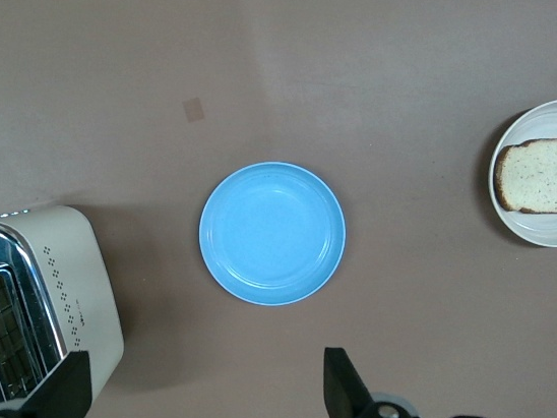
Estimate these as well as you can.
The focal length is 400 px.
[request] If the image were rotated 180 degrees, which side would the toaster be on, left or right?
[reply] right
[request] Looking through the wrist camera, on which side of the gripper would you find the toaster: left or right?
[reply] left
